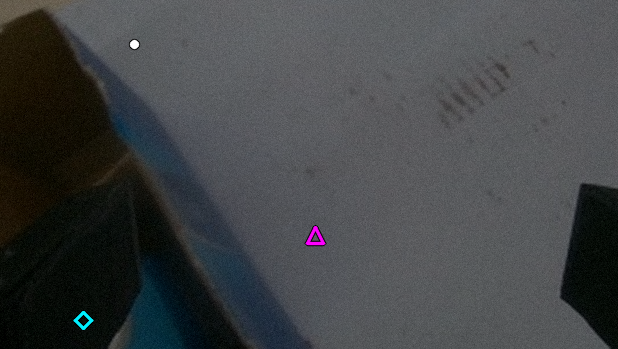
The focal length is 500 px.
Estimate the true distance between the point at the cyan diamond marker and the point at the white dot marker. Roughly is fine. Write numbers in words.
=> thirty-nine centimetres
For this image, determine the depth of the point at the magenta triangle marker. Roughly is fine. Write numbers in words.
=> forty centimetres
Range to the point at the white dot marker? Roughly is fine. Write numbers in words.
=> forty-two centimetres
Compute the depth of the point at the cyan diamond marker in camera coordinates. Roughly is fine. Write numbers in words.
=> eight centimetres
